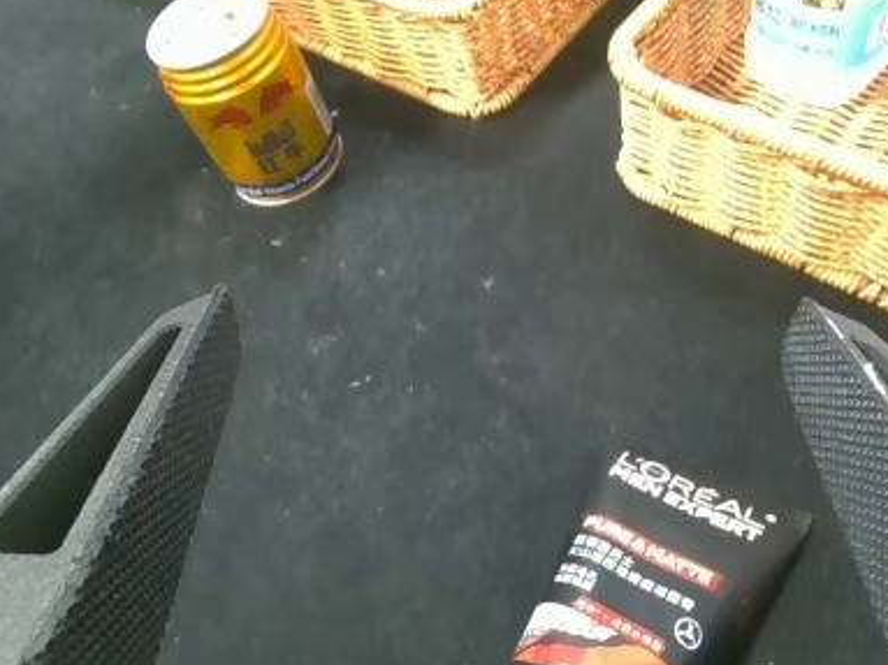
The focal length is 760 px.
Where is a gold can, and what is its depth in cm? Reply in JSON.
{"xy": [219, 47], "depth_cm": 33.2}
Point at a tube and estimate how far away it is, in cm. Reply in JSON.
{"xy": [678, 559], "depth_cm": 24.7}
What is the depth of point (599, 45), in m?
0.41
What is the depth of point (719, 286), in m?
0.32
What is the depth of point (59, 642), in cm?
7.0
